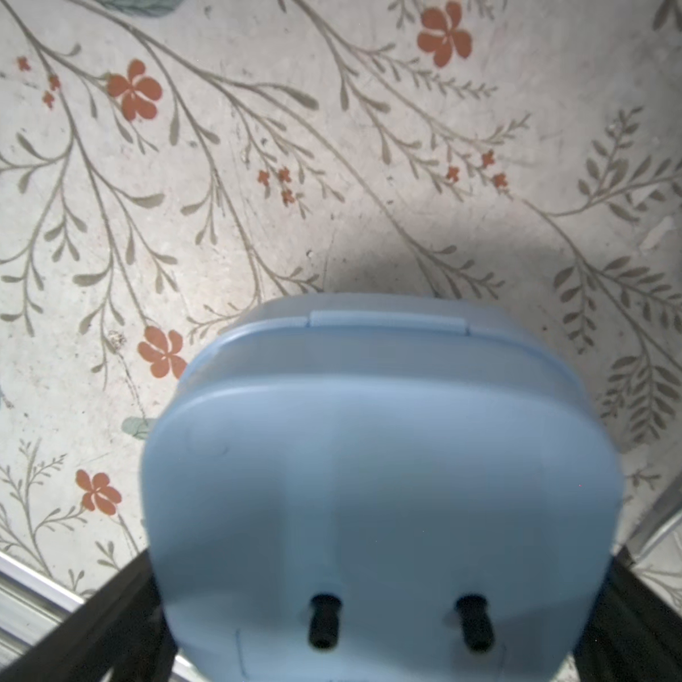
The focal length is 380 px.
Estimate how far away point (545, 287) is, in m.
0.113
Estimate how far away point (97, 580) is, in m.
0.158
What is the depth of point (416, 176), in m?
0.109
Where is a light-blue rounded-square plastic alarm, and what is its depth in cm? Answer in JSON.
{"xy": [404, 586], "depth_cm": 7.5}
